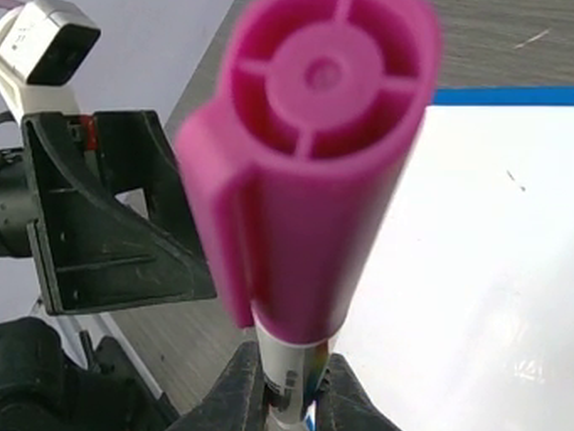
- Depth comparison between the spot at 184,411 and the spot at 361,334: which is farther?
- The spot at 184,411.
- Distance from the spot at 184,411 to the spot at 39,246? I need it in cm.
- About 26.3 centimeters.
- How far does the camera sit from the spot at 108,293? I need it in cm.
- About 33.7 centimeters.
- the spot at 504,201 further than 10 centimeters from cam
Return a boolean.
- True
